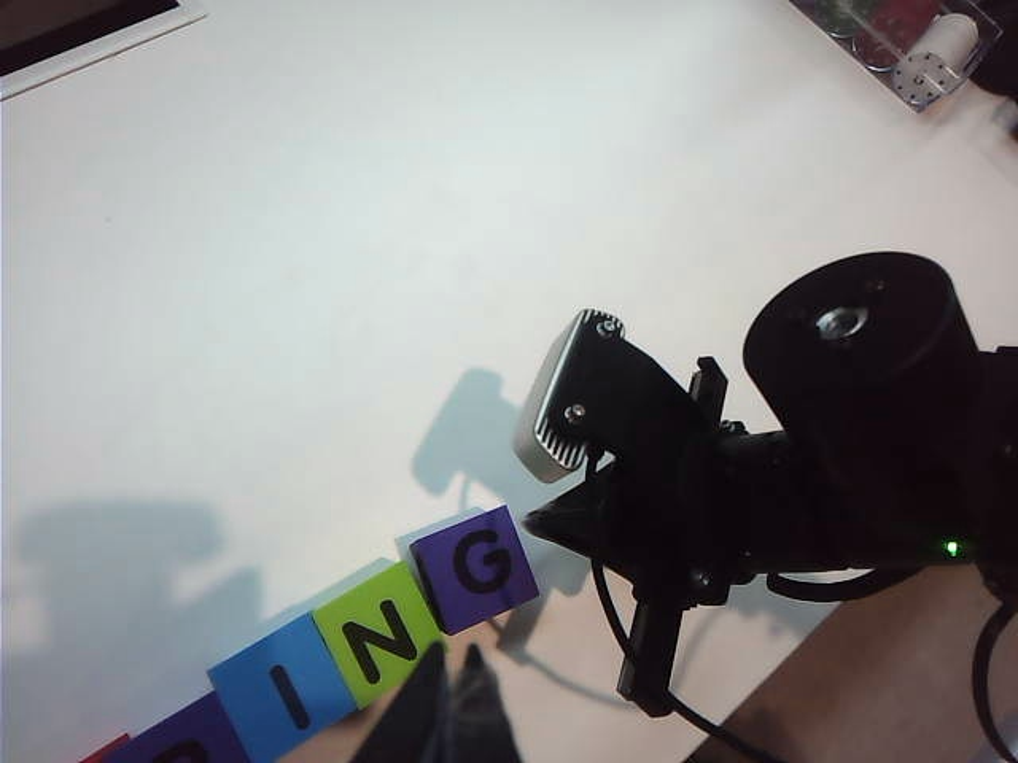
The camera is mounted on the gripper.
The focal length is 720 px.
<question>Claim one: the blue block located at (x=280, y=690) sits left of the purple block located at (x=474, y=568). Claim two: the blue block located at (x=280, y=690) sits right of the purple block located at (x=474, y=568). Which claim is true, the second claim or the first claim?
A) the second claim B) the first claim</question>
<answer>B</answer>
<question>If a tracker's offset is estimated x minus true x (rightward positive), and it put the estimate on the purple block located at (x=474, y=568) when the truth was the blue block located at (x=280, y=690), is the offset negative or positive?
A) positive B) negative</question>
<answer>A</answer>
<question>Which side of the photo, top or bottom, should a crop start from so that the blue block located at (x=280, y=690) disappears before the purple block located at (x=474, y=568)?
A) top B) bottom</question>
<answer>B</answer>
